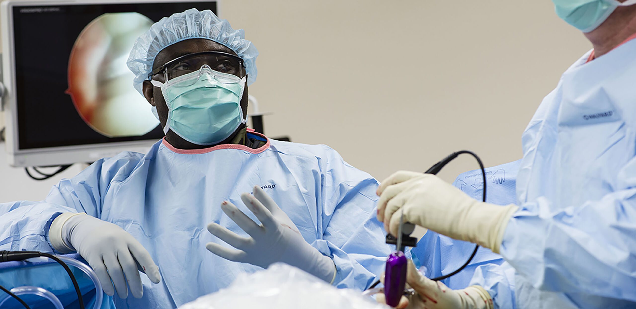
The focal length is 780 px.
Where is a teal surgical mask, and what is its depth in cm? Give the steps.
Pixel: (203, 105)
Edges: (153, 107), (240, 105)
Apparent size = √((240 − 153)² + (107 − 105)²) = 87 px
Physical size ≈ 14.8 cm
Distance from the camera = focal length × physical size / apparent size = 780 × 14.8 / 87 = 132.7 cm
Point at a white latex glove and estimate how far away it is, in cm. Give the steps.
Pixel: (441, 209)
Edges: (377, 191), (504, 228)
Apparent size = √((504 − 377)² + (228 − 191)²) = 132 px
Physical size ≈ 17.1 cm
Distance from the camera = focal length × physical size / apparent size = 780 × 17.1 / 132 = 101.0 cm
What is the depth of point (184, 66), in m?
1.345
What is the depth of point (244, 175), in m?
1.325
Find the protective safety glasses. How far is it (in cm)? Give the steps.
Pixel: (199, 62)
Edges: (148, 75), (242, 62)
Apparent size = √((242 − 148)² + (75 − 62)²) = 95 px
Physical size ≈ 16.4 cm
Distance from the camera = focal length × physical size / apparent size = 780 × 16.4 / 95 = 134.7 cm
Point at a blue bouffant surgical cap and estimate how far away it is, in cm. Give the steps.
Pixel: (188, 31)
Edges: (132, 48), (244, 36)
Apparent size = √((244 − 132)² + (48 − 36)²) = 113 px
Physical size ≈ 19.8 cm
Distance from the camera = focal length × physical size / apparent size = 780 × 19.8 / 113 = 136.7 cm
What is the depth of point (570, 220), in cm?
94.6
